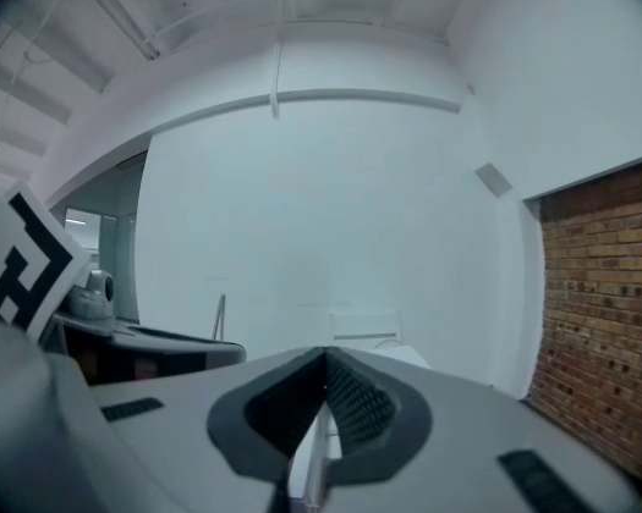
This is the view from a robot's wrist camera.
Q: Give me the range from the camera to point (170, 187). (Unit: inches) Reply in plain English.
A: The camera is separated from point (170, 187) by 36.6 in.
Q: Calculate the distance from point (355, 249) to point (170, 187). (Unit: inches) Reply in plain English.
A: In the real scene, point (355, 249) and point (170, 187) are separated by 45.9 in, point to point.
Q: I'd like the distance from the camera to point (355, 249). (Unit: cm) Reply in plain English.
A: The camera is separated from point (355, 249) by 87.6 cm.
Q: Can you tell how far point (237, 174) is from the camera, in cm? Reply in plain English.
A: Relative to the camera, point (237, 174) sits at a depth of 90.9 cm.
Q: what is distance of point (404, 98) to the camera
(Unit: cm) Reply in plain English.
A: The z-distance from the camera to point (404, 98) is 85.7 cm.
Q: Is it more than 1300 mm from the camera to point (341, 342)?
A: No
